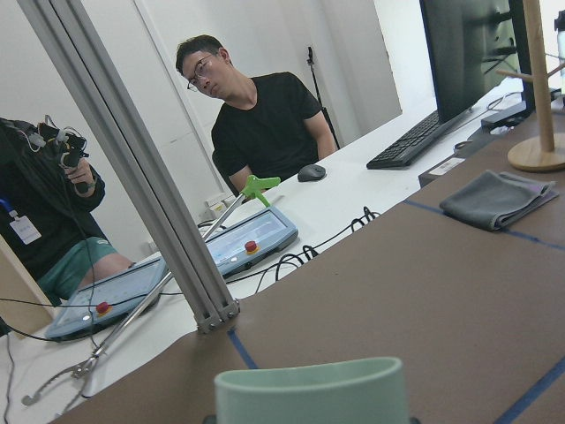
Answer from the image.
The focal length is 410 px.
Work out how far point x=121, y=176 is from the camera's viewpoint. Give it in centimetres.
53.0 cm
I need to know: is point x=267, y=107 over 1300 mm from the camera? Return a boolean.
true
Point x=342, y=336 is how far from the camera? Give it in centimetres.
52.7 cm
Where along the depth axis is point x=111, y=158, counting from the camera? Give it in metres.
0.520 m
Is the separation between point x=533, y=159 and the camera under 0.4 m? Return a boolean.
false
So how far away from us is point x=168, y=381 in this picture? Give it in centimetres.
57.3 cm
